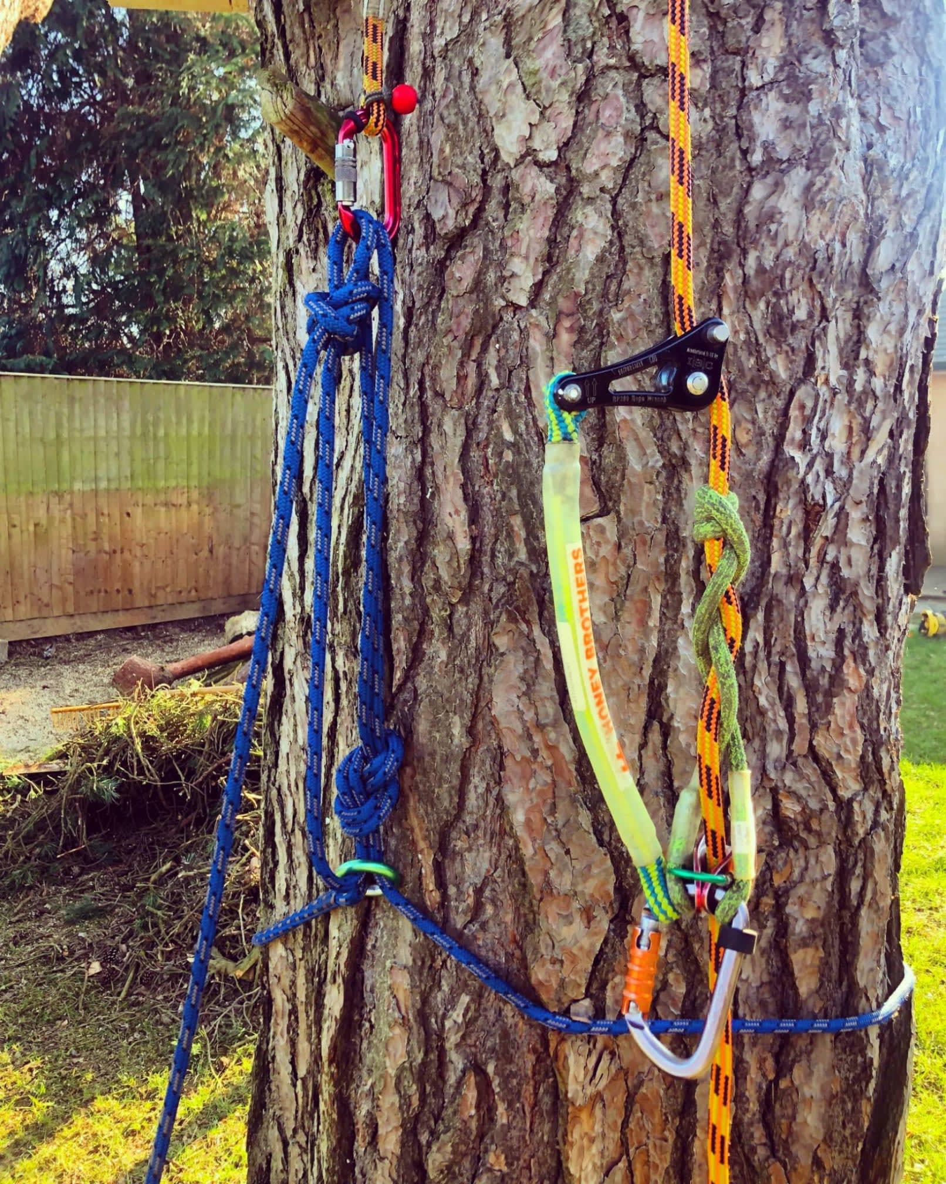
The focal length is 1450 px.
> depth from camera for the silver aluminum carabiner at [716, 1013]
35.7 in
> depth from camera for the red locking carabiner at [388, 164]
42.2 in
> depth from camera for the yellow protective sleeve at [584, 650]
37.0 in
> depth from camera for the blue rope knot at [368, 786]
42.5 in
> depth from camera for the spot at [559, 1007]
41.6 in
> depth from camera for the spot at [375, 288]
42.1 in
